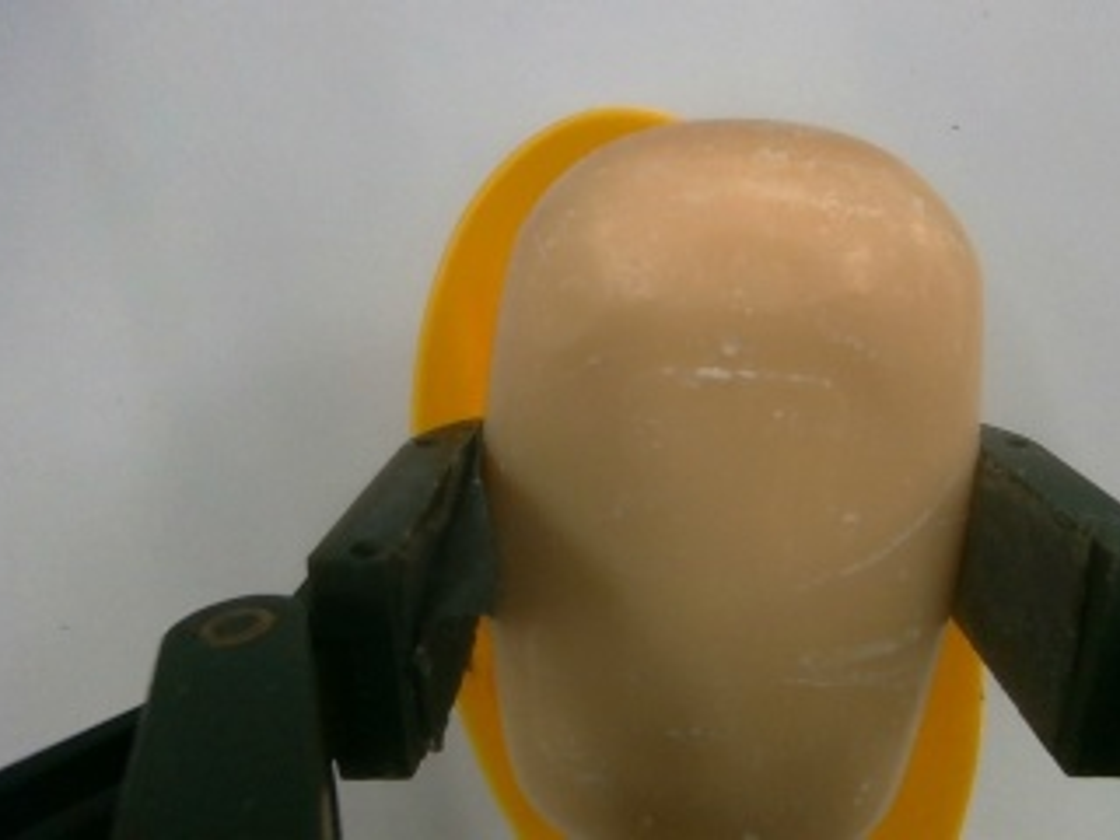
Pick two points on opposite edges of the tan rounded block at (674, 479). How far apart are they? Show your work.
True size ≈ 5.6 cm
Edge pixels: (487, 476), (966, 484)
Apparent size = √((966 - 487)² + (484 - 476)²) = 479 px
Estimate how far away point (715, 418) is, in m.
0.079
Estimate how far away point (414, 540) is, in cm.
7.2
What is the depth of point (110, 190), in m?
0.168
